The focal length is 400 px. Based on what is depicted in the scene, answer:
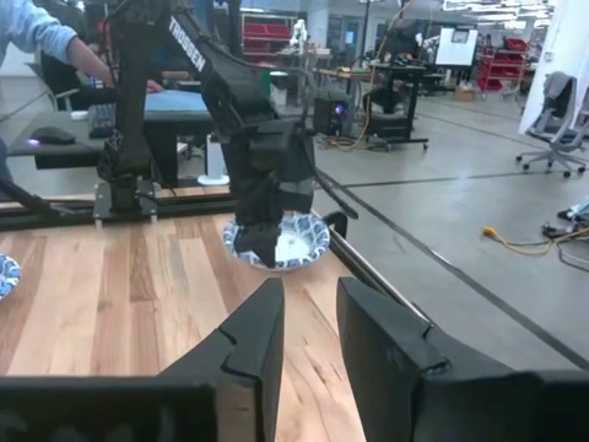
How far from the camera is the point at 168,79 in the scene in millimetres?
1556

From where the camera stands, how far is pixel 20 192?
710mm

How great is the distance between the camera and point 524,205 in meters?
3.61

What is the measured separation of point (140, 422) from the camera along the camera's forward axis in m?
0.04

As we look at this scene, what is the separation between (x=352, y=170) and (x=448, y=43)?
7.188 ft

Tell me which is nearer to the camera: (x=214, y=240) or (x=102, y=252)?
(x=102, y=252)

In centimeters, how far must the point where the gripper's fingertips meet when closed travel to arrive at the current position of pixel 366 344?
2.7

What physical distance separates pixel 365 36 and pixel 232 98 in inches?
200.68

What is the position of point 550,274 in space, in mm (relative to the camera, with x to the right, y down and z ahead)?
(1578, 330, 2535)

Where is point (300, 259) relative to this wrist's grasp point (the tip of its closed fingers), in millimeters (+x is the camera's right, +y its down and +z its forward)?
(4, 45, 549)

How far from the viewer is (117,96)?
0.67 m

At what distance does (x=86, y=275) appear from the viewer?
0.61 m

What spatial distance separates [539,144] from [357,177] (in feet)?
9.71

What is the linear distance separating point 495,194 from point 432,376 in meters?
4.21

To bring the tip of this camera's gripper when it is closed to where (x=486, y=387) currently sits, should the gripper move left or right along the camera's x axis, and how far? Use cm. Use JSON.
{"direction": "right", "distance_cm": 1.9}

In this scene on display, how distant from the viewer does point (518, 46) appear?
508.8 cm

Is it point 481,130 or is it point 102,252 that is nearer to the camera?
point 102,252

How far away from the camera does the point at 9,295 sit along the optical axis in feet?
1.80

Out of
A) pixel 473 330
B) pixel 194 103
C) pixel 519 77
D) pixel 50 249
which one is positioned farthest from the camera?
pixel 519 77

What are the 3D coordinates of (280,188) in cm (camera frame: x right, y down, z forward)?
(-2.0, -4.4, 54.0)

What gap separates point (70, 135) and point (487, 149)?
5.19m

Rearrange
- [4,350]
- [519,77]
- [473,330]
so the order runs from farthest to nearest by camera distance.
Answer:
[519,77] → [473,330] → [4,350]

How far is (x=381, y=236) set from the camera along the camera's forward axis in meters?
2.85

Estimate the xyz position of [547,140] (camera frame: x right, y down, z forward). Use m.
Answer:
(2.884, -0.918, 4.683)

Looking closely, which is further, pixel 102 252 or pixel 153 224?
pixel 153 224

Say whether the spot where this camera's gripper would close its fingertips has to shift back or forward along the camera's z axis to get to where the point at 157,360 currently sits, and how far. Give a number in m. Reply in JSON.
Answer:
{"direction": "forward", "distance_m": 0.353}

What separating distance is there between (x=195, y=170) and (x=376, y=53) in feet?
9.57
